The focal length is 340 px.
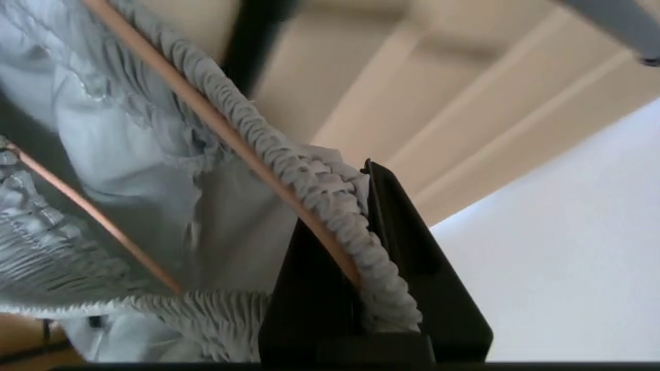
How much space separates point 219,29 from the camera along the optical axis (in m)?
0.363

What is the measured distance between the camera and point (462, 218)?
1.017 metres

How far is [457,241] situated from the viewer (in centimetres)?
104.4

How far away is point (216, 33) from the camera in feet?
1.208
